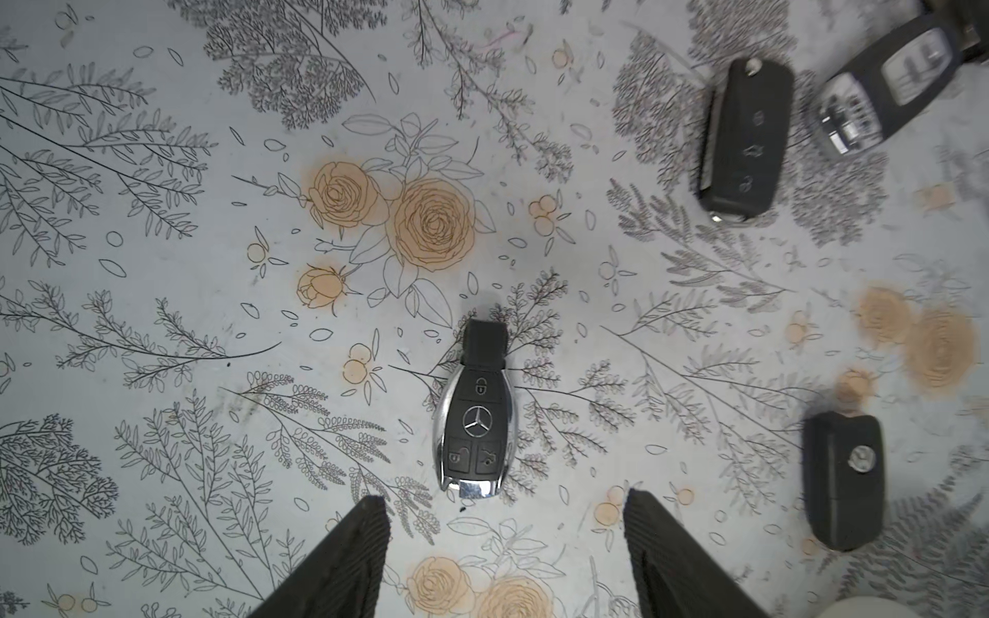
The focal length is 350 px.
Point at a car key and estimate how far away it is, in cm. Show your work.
Location: (475, 423)
Edge pixels: (472, 498), (481, 320)
Apparent size = √((481 − 472)² + (498 − 320)²) = 178 px
True size ≈ 7.4 cm
Distance from the camera = focal length × true size ÷ apparent size = 350 × 7.4 ÷ 178 = 14.6 cm
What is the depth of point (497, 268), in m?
0.164
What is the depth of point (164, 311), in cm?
15.0
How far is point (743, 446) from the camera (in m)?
0.181
